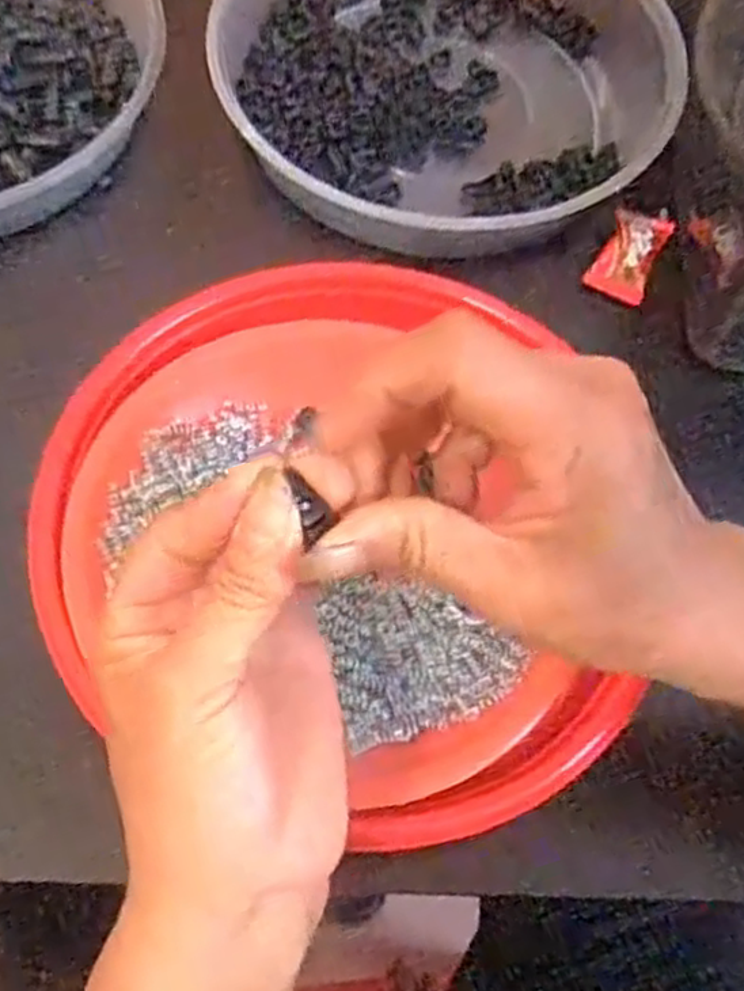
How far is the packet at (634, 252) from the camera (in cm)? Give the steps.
Endpoints: (664, 213), (622, 304)
Actual size ≈ 4.8 cm
Apparent size = sqrt((664 - 622)^2 + (304 - 213)^2) = 100 px
Focal length ≈ 910 px
Depth = focal length * actual size / apparent size = 910 * 4.8 / 100 = 43.7 cm
